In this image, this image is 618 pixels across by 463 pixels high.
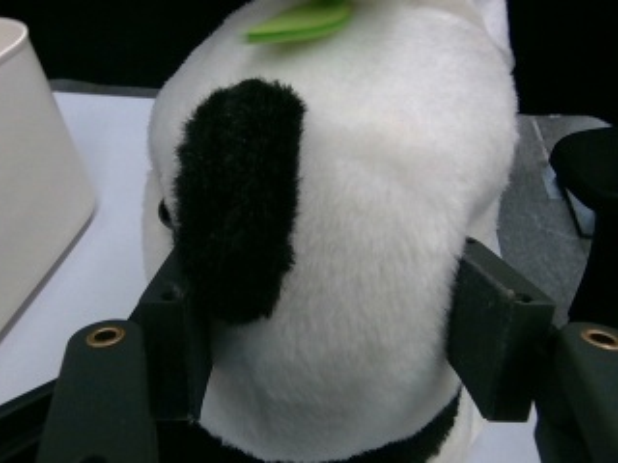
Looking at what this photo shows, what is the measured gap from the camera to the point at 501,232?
48.83 inches

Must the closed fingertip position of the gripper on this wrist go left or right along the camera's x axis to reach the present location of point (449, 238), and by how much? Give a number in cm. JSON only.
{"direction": "right", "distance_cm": 2.3}

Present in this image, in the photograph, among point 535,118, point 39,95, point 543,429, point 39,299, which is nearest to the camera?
point 543,429

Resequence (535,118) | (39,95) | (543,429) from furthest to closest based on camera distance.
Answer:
(535,118) > (39,95) > (543,429)

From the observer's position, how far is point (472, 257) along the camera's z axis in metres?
0.083

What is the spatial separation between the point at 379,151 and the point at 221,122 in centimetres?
3.0

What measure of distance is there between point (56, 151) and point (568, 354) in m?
0.315

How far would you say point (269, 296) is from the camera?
0.252 ft

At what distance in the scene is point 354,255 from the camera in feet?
0.254

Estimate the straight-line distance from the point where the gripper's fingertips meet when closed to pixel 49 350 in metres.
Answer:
0.238

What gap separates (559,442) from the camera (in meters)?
0.065

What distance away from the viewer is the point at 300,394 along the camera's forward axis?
82mm

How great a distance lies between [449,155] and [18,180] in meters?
0.270

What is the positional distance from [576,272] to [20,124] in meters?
1.274

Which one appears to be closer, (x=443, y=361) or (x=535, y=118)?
(x=443, y=361)

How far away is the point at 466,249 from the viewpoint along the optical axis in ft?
0.283

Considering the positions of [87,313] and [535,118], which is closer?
[87,313]

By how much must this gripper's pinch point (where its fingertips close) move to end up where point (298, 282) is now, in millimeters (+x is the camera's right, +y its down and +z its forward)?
(-6, 2, -36)

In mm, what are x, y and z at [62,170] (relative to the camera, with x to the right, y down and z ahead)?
(-177, -44, 291)

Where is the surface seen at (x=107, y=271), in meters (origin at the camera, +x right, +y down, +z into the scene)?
(-0.151, 0.030, 0.306)

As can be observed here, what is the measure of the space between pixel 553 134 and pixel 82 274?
66.69 inches

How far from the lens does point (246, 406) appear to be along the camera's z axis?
0.286 ft

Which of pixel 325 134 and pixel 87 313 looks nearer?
pixel 325 134

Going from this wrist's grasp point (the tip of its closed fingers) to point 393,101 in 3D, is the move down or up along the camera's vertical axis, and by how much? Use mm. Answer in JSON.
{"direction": "up", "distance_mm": 33}

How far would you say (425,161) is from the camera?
0.081 m

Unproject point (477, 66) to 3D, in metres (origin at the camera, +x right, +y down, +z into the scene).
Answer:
(0.035, -0.035, 0.090)

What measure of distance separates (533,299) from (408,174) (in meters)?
0.030
